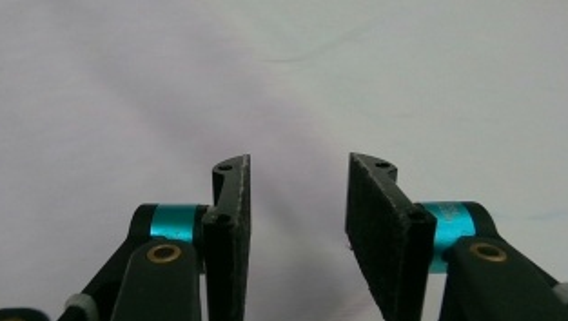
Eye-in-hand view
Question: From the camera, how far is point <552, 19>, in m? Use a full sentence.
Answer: The camera sees point <552, 19> at a depth of 0.232 m.

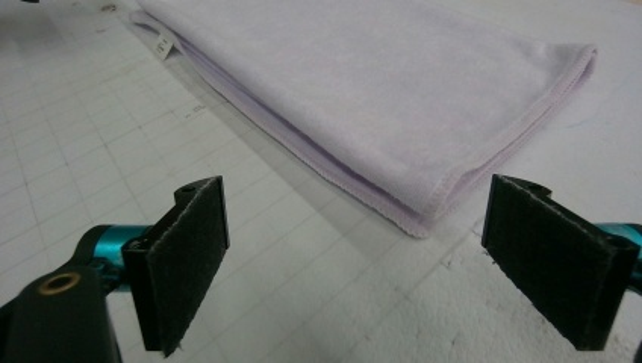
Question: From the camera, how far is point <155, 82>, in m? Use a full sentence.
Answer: The camera sees point <155, 82> at a depth of 0.252 m.

